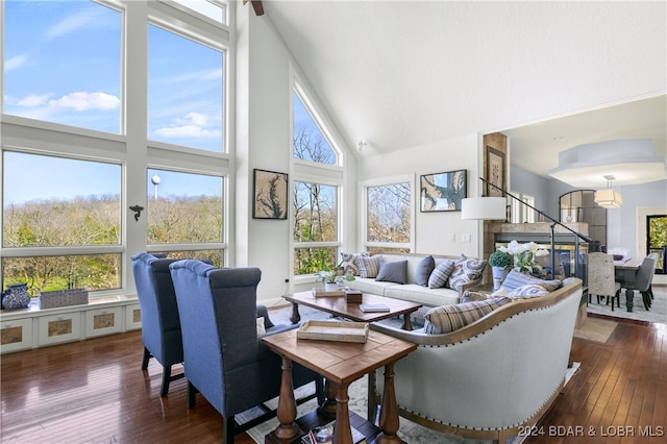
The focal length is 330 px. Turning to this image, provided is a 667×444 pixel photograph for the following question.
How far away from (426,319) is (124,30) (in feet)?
16.8

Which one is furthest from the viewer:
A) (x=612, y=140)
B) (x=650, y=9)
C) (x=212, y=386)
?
(x=612, y=140)

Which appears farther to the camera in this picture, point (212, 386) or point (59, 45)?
point (59, 45)

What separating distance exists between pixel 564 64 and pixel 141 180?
5326 millimetres

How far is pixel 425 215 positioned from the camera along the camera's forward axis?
5.51m

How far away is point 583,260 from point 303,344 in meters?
4.11

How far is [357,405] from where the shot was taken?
230 centimetres

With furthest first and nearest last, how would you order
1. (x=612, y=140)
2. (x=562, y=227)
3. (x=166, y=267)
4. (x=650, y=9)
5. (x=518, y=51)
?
(x=612, y=140) → (x=562, y=227) → (x=518, y=51) → (x=650, y=9) → (x=166, y=267)

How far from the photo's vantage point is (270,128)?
531 cm

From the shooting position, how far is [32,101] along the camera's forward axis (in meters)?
3.74

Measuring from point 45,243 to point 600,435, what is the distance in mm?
5397

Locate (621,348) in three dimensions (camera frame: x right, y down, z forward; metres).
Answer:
(3.01, 1.32, 3.42)

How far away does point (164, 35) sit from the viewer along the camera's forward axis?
15.4 feet

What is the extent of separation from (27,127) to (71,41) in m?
1.23

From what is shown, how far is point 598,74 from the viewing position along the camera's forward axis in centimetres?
359

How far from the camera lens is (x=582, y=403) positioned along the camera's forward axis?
2.34 meters

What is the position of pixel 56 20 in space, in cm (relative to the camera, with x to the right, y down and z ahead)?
(-332, -242, 392)

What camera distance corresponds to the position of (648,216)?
8.15 meters

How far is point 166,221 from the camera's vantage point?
4.64 m

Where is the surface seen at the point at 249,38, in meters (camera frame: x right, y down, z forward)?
(-1.29, -2.84, 5.05)

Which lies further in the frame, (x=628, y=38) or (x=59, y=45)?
(x=59, y=45)

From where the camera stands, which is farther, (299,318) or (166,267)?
(299,318)

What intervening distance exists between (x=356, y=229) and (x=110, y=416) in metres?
4.99
